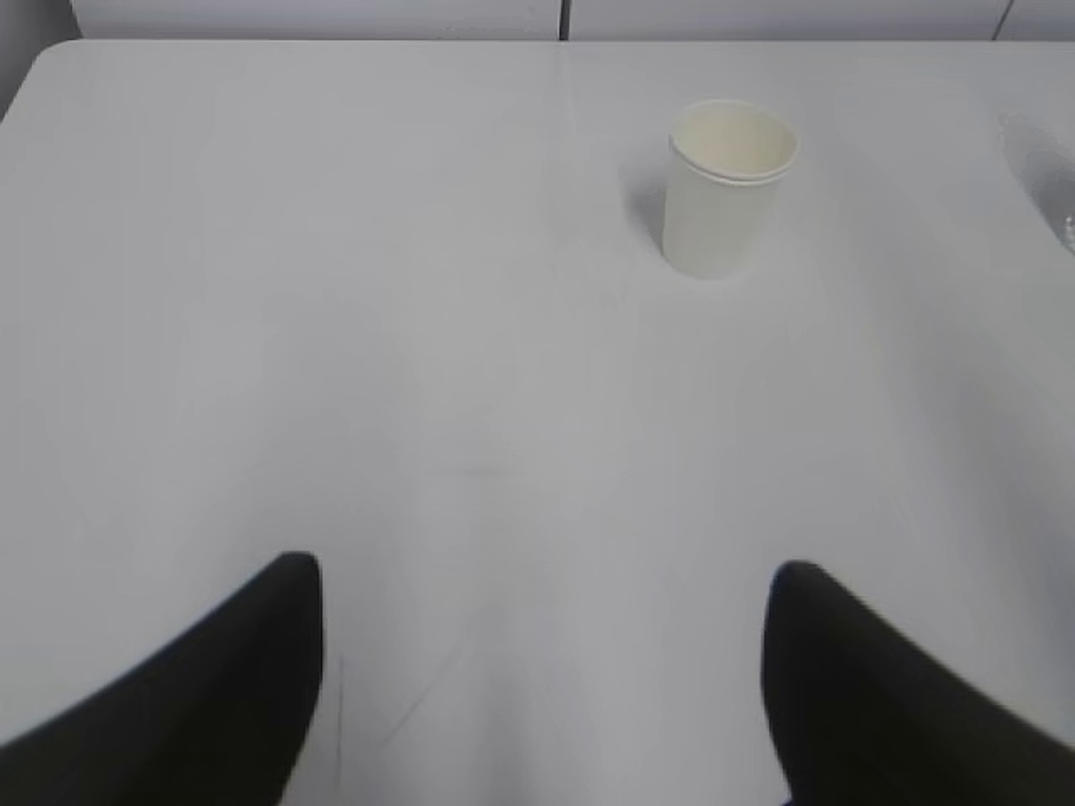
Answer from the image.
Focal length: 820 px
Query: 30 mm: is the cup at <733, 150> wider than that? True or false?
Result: True
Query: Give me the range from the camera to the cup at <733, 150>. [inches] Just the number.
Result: 19.3
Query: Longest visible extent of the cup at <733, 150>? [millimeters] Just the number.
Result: 101
